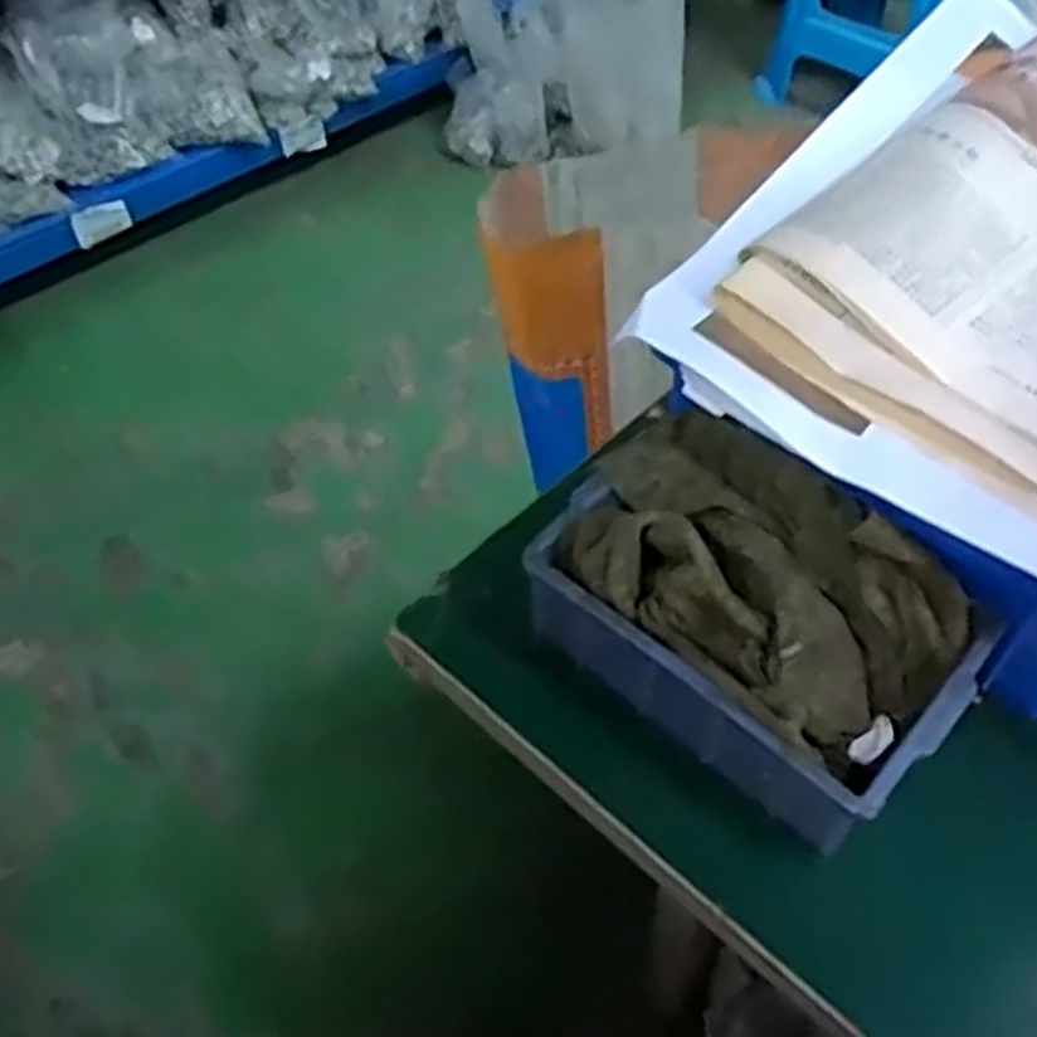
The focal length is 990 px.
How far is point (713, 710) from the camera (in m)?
0.32
